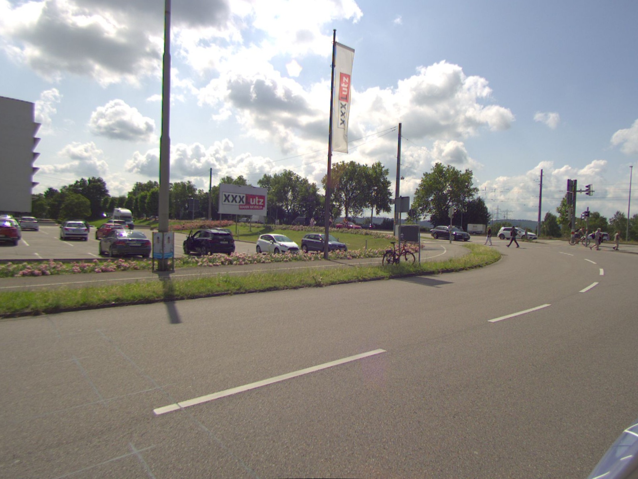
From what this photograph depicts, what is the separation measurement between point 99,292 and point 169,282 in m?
1.82

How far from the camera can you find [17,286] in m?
9.75

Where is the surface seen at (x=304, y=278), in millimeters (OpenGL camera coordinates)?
(-442, -1124, -11979)

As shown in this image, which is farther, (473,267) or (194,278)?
(473,267)

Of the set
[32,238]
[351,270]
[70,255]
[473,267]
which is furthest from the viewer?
[32,238]

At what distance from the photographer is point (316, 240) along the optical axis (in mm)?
31230

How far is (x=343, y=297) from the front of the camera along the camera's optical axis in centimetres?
951

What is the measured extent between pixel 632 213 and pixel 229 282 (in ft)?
246

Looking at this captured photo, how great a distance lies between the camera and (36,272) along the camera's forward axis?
1153cm

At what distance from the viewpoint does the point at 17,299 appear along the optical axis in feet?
25.0

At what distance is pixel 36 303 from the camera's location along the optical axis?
7453mm

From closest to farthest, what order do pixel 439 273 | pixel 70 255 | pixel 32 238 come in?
pixel 439 273 → pixel 70 255 → pixel 32 238

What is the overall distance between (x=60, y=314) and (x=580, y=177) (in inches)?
1774

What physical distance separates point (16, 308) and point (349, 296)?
6817mm

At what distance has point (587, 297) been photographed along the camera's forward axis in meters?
9.87

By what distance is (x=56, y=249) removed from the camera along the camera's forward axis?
23.9 meters

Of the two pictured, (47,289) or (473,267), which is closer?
(47,289)

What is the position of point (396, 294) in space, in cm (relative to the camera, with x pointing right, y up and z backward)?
(199, -136, -1020)

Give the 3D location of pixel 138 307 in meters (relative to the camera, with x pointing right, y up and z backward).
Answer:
(-3.71, -1.34, -8.15)

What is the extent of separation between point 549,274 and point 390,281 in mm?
6889

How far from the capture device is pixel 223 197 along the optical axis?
57097 millimetres

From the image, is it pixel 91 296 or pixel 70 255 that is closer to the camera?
pixel 91 296

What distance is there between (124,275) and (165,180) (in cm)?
335
